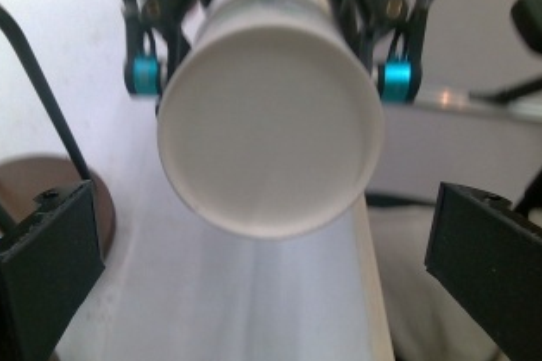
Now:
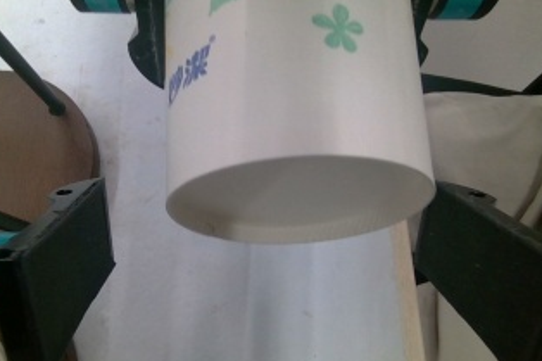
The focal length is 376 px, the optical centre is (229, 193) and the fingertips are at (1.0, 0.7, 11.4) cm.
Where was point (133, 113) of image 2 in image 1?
[148, 192]
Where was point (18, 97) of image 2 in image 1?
[59, 174]
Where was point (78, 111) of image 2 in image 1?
[105, 187]
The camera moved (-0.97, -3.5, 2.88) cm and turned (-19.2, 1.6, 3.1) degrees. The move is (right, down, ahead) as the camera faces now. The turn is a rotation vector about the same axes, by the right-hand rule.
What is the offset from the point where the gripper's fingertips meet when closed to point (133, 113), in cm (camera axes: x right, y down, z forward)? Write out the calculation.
Same point in image 1: (148, 192)
Lens distortion: small
With the camera's turn undone = (148, 192) rotated by (19.2, -1.6, -3.1) degrees = (128, 66)
Shift in y = 66 - 113 = -47 px
Pixels from centre = 66 - 193 = -127 px
Depth = (focal length · move down - pixels from centre · move ahead) / shift = (376 · (-3.5) - (-127) · 2.88) / (-47) = (-1316 - (-365.76)) / (-47) = -950.24 / (-47) = 20.2 cm
Right of the camera = (x - centre x) · depth / focal length = (133 - 229) · 20.2 / 376 = -5.2 cm
Down from the camera = (y - centre y) · depth / focal length = (113 - 193) · 20.2 / 376 = -4.3 cm
From the fingertips = (right, down, depth) - fingertips = (-5.2, -4.3, 20.2) - (1.0, 0.7, 11.4) = (-6.2, -5.0, 8.8) cm
Is that point where the fingertips would close? no
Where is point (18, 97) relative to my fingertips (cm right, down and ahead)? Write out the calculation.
Same point in image 1: (59, 174)
Lens distortion: small
With the camera's turn undone = (59, 174) rotated by (19.2, -1.6, -3.1) degrees = (28, 50)
Shift in y = 50 - 97 = -47 px
Pixels from centre = 50 - 193 = -143 px
Depth = (focal length · move down - pixels from centre · move ahead) / shift = (376 · (-3.5) - (-143) · 2.88) / (-47) = (-1316 - (-411.84)) / (-47) = -904.16 / (-47) = 19.2 cm
Right of the camera ≈ -10.9 cm
Down from the camera ≈ -5.0 cm
From the fingertips = (right, down, depth) - fingertips = (-10.9, -5.0, 19.2) - (1.0, 0.7, 11.4) = (-11.9, -5.7, 7.8) cm
Is that point where the fingertips would close? no
